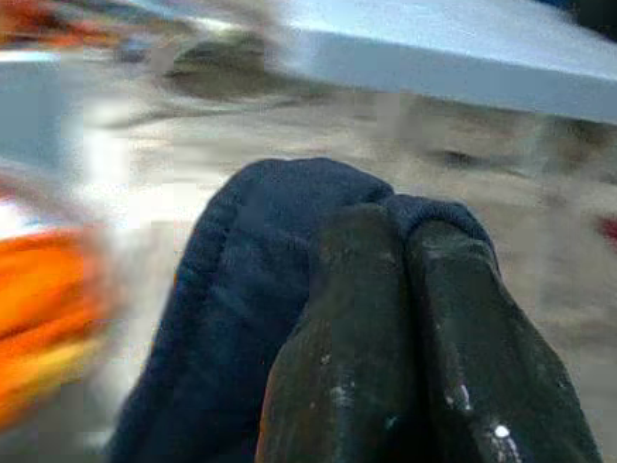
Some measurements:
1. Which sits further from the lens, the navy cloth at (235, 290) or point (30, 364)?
point (30, 364)
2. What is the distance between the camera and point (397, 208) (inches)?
3.6 inches
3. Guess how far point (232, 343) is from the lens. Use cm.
11.1 centimeters
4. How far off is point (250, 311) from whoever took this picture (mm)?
110 millimeters
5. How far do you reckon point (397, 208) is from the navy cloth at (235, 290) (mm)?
37 millimeters
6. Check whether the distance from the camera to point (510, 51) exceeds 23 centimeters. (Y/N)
Y
